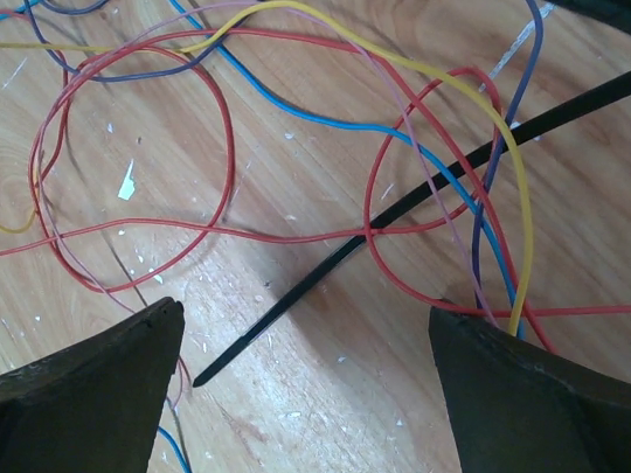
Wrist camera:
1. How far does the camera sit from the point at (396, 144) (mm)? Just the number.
157
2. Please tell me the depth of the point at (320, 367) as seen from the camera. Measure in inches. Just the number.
6.6
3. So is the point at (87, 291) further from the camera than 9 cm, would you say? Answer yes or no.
Yes
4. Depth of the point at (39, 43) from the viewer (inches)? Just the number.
8.6
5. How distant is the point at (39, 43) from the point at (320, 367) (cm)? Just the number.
20.4
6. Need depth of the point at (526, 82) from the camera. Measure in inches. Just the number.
5.6
